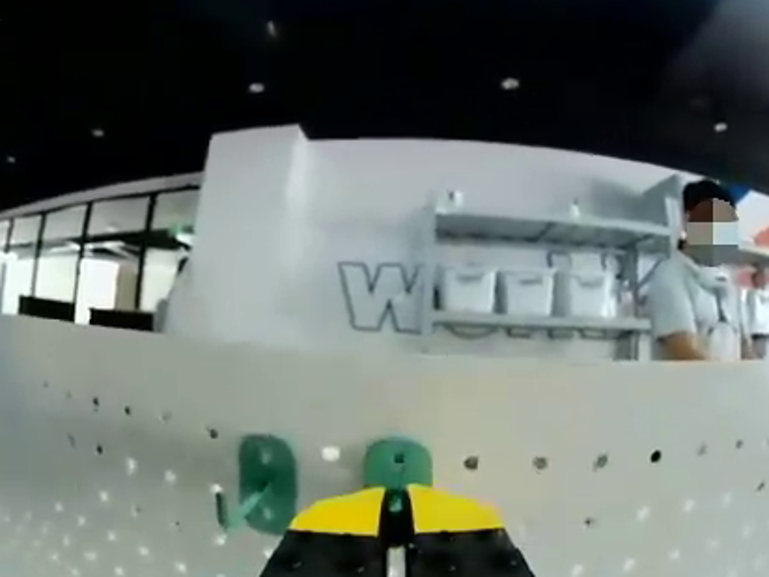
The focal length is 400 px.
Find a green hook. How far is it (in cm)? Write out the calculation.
Position in the image: (396, 462)
Endpoints: (364, 463), (432, 463)
Size in the image = 432 - 364 = 68 px
Physical size ≈ 2.4 cm
Depth = focal length * physical size / size in the image = 400 * 2.4 / 68 = 14.1 cm
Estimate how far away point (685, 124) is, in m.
2.032
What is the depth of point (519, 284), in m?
2.008
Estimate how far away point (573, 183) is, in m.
2.598
